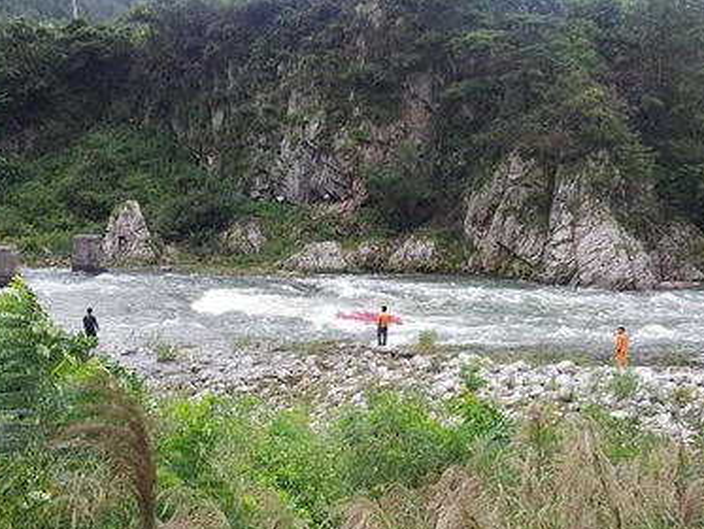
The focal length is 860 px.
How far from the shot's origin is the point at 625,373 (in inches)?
646

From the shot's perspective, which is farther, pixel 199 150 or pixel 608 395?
pixel 199 150

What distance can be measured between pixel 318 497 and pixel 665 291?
91.4 feet

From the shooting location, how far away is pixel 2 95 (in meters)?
54.9

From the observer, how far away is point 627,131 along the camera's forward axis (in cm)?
3696

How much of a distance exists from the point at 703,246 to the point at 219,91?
28933mm

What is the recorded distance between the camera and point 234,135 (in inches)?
1993

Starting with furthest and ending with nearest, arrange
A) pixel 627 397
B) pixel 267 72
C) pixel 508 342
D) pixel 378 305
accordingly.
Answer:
pixel 267 72 → pixel 378 305 → pixel 508 342 → pixel 627 397

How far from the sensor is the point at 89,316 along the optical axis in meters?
20.6

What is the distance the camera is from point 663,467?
6.02m

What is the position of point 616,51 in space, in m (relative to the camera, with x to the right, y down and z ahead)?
(13.07, -10.49, 43.16)

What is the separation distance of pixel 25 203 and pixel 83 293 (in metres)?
22.1

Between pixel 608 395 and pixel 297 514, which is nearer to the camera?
pixel 297 514

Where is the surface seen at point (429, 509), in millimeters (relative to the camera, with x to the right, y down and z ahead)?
(488, 1542, 5396)

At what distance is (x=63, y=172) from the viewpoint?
5361 cm

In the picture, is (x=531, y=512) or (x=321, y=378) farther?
(x=321, y=378)

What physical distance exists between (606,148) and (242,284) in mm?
16559

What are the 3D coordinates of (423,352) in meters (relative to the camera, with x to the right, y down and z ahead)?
(1.72, 2.11, 20.61)

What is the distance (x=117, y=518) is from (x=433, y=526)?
6.05 feet

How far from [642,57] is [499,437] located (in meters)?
37.7

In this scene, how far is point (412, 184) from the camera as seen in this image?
42218 mm

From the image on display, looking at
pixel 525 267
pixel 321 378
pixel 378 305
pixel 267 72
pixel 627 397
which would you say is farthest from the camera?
pixel 267 72

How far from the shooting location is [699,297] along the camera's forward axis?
30375 millimetres
